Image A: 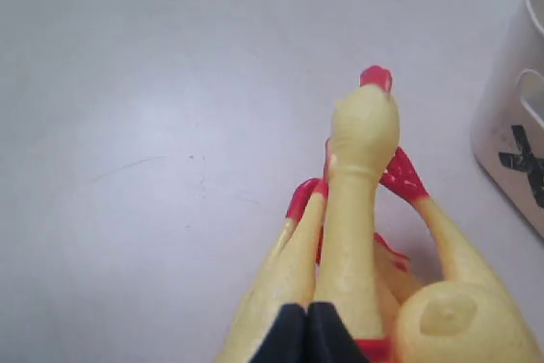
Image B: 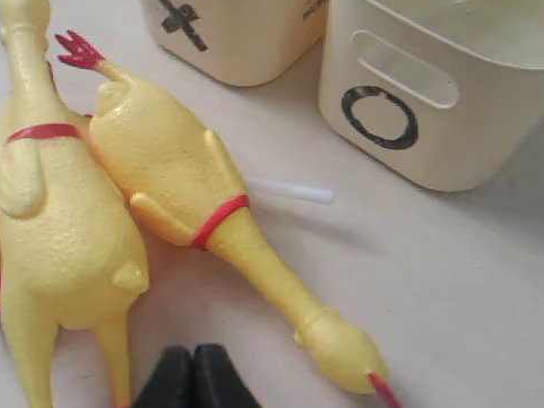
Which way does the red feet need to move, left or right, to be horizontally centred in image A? left
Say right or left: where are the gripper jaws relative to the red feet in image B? right
